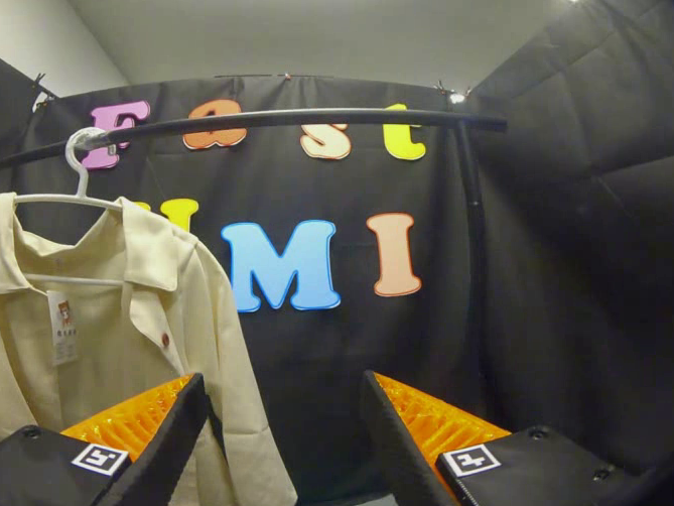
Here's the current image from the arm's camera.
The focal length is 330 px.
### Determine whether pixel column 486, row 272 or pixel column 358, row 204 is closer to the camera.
Pixel column 486, row 272

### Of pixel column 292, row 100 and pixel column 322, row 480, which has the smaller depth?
Pixel column 322, row 480

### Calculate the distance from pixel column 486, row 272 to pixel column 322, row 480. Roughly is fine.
Around 98 cm

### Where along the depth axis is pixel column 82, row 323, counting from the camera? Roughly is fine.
Around 26 cm

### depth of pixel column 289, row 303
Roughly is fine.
Around 96 cm

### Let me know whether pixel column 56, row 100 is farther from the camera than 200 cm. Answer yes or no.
No

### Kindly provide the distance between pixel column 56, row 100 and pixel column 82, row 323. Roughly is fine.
Around 144 cm

